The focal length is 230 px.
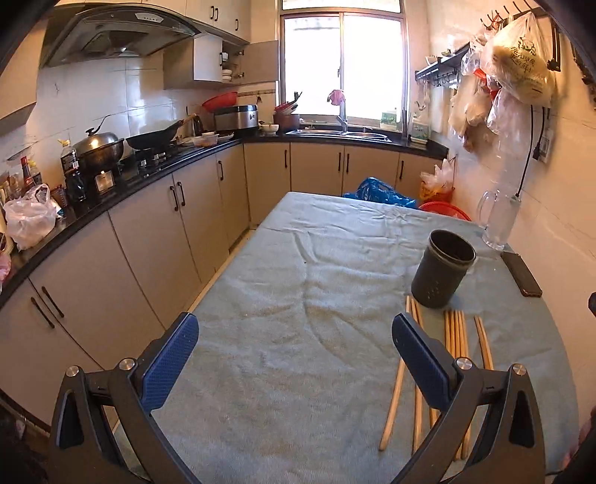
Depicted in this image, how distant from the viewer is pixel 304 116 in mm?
1862

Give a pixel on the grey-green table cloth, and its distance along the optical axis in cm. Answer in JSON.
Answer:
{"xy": [298, 298], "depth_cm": 33.8}

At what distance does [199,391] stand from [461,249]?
16.29 inches

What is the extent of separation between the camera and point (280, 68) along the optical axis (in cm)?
159.7

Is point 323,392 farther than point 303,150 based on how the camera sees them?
No

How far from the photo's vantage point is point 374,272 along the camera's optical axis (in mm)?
384

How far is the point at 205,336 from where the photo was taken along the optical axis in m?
0.271

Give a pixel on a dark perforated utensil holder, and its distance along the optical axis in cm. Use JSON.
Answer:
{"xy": [441, 273], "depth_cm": 27.6}

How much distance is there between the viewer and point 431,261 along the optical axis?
0.289 m

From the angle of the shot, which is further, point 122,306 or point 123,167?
point 123,167

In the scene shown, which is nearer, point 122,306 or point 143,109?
point 122,306

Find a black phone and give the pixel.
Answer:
(521, 273)

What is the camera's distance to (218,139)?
1.307 m

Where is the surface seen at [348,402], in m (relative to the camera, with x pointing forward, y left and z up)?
(0.203, -0.057, -0.167)

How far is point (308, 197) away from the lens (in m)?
0.657

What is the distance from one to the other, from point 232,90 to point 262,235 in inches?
78.42

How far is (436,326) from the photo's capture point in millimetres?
281

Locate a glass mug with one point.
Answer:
(497,220)

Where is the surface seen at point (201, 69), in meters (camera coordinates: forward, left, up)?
(1.125, 0.656, 1.240)

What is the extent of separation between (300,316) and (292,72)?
2176 mm

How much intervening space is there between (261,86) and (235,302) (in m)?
2.068
